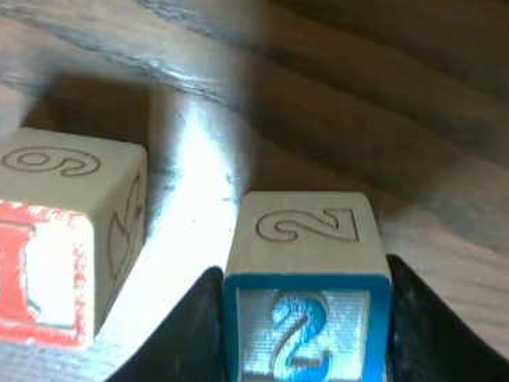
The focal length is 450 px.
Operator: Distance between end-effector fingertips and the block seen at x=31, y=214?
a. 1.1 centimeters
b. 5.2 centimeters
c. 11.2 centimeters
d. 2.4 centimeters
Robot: b
